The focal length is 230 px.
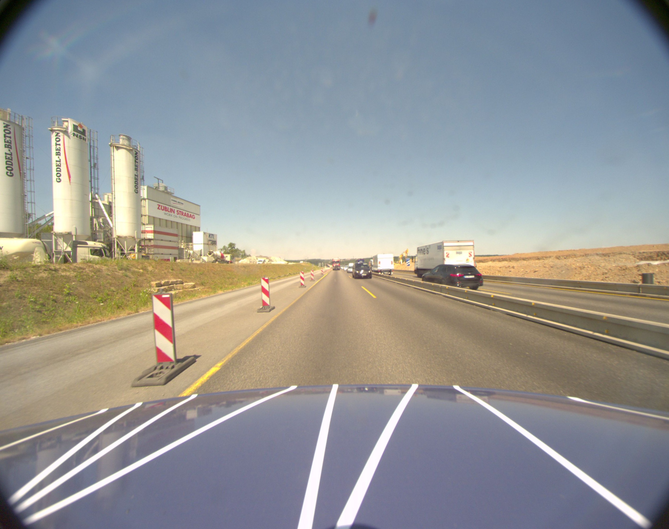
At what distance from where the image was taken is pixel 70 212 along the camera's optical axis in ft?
89.0

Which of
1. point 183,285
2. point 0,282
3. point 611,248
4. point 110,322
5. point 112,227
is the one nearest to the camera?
point 110,322

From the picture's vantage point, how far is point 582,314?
703cm

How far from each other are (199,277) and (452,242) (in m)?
21.5

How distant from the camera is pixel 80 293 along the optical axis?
10.9 metres

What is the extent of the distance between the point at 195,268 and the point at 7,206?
913 inches

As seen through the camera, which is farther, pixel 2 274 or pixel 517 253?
pixel 517 253

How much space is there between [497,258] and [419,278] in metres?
46.5

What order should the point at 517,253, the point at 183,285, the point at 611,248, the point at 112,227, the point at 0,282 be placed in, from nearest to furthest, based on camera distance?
the point at 0,282, the point at 183,285, the point at 112,227, the point at 611,248, the point at 517,253

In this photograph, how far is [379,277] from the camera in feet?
86.4

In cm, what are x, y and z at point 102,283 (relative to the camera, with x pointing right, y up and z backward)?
(-1223, -87, -1231)

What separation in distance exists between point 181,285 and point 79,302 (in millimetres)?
7549

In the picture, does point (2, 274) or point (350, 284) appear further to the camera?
point (350, 284)

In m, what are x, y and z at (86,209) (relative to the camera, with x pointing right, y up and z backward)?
(-30.06, 6.98, -28.30)

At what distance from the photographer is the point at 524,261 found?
164 feet

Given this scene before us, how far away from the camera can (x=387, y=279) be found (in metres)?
22.6

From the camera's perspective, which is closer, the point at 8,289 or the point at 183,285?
the point at 8,289

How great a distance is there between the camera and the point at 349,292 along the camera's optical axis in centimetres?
1445

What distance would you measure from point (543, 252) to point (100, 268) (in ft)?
216

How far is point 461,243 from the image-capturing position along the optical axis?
18280 millimetres

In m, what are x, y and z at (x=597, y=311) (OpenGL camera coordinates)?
(8.24, -1.39, -7.40)

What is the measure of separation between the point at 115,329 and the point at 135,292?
26.6 ft

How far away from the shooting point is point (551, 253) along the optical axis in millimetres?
45565
